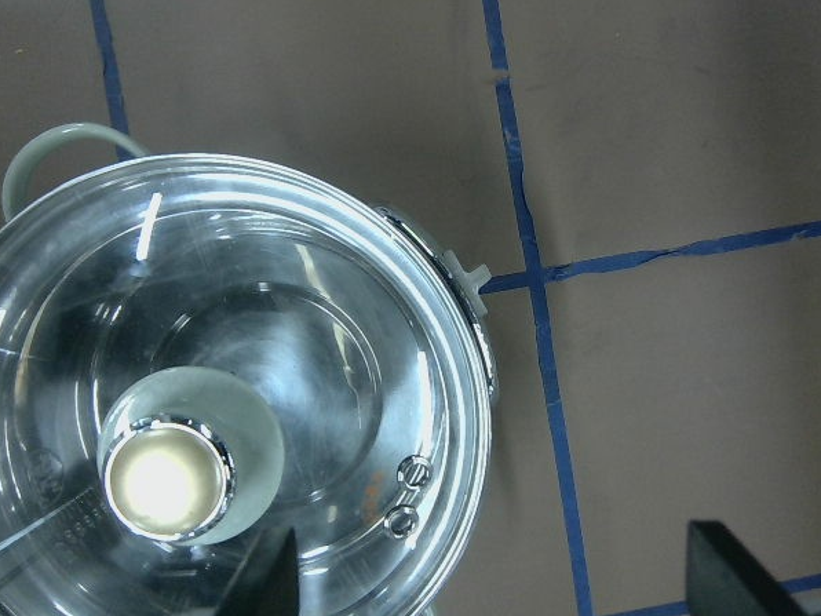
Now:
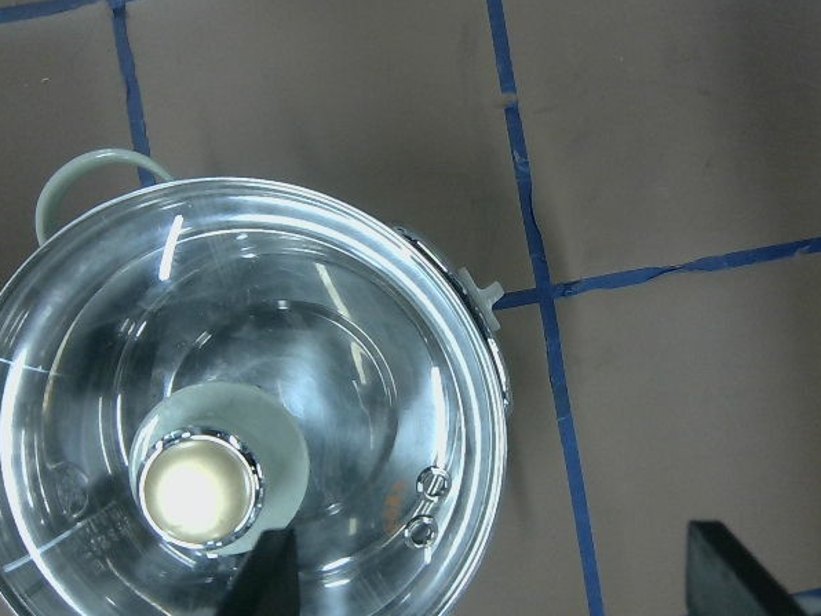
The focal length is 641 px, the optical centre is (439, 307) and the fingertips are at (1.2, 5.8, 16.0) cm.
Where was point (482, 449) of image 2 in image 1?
[466, 438]
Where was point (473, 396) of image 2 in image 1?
[457, 383]
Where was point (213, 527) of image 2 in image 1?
[183, 518]
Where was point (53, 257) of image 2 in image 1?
[19, 235]
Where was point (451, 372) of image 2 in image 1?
[435, 358]
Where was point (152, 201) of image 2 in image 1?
[121, 179]
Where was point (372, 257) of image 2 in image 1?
[354, 238]
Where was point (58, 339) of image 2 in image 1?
[27, 320]
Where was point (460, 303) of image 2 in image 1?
[445, 288]
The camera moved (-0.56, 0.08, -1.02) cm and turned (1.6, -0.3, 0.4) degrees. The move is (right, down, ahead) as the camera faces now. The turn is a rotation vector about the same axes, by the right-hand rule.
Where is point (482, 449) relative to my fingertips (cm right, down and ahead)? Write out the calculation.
Same point in image 1: (466, 438)
Lens distortion: small
Corrected for the turn = (466, 438) rotated by (-1.6, 0.3, -0.4) degrees = (471, 457)
Shift in x = 471 - 482 = -11 px
Pixels from centre = 471 - 439 = 32 px
Depth = (focal length × move right - pixels from centre × move ahead) / shift = (641 × (-0.56) - 32 × (-1.02)) / (-11) = (-358.96 - (-32.64)) / (-11) = -326.32 / (-11) = 29.7 cm
Right of the camera = (x - centre x) × depth / focal length = (482 - 439) × 29.7 / 641 = 2.0 cm
Down from the camera = (y - centre y) × depth / focal length = (449 - 307) × 29.7 / 641 = 6.6 cm
From the fingertips = (right, down, depth) - fingertips = (2.0, 6.6, 29.7) - (1.2, 5.8, 16.0) = (0.8, 0.8, 13.7) cm
Between the fingers? no
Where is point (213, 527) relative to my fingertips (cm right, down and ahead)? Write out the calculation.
Same point in image 1: (183, 518)
Lens distortion: small
Corrected for the turn = (183, 518) rotated by (-1.6, 0.3, -0.4) degrees = (186, 539)
Shift in x = 186 - 213 = -27 px
Pixels from centre = 186 - 439 = -253 px
Depth = (focal length × move right - pixels from centre × move ahead) / shift = (641 × (-0.56) - (-253) × (-1.02)) / (-27) = (-358.96 - 258.06) / (-27) = -617.02 / (-27) = 22.9 cm
Right of the camera = (x - centre x) × depth / focal length = (213 - 439) × 22.9 / 641 = -8.1 cm
Down from the camera = (y - centre y) × depth / focal length = (527 - 307) × 22.9 / 641 = 7.9 cm
From the fingertips = (right, down, depth) - fingertips = (-8.1, 7.9, 22.9) - (1.2, 5.8, 16.0) = (-9.3, 2.1, 6.9) cm
Between the fingers? no
